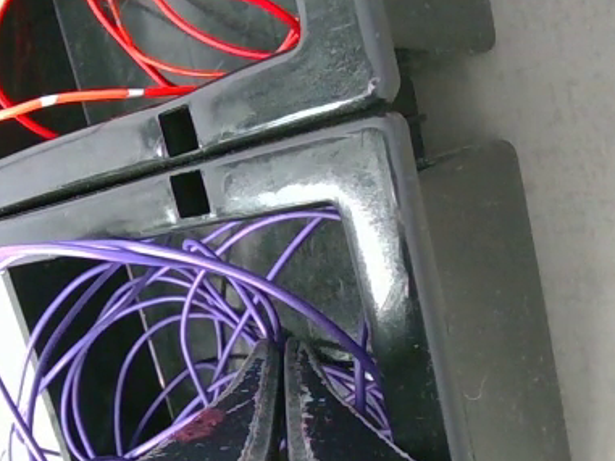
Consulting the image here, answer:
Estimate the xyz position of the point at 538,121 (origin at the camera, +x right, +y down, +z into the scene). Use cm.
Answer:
(5.1, -2.4, 14.3)

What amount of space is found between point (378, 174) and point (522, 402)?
0.236 feet

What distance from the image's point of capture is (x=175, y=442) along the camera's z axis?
0.086m

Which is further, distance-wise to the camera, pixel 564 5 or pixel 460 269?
pixel 564 5

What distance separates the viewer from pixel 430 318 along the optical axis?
0.261 ft

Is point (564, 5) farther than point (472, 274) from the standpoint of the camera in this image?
Yes

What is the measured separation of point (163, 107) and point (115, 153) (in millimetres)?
14

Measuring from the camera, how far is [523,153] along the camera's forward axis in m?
0.146

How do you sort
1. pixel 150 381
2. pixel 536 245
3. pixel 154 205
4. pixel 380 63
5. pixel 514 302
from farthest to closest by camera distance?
pixel 150 381, pixel 536 245, pixel 514 302, pixel 154 205, pixel 380 63

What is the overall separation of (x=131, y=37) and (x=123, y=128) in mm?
113

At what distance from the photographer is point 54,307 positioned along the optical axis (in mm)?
200

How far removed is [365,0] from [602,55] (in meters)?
0.080

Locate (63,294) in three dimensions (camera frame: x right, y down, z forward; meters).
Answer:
(-0.078, 0.020, 0.200)

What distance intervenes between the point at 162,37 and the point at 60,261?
0.080 meters

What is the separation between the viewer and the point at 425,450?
0.276ft

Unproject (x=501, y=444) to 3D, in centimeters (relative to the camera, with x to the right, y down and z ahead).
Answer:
(3.5, 3.9, 11.3)

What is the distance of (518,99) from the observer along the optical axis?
14.4cm

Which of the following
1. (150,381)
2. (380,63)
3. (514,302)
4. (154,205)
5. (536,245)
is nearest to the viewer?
(380,63)

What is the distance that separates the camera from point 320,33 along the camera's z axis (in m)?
0.079

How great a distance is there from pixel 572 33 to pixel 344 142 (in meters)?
0.081

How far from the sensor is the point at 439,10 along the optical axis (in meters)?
0.114

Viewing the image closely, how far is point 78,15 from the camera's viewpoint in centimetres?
21.6

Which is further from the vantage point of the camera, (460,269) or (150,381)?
(150,381)
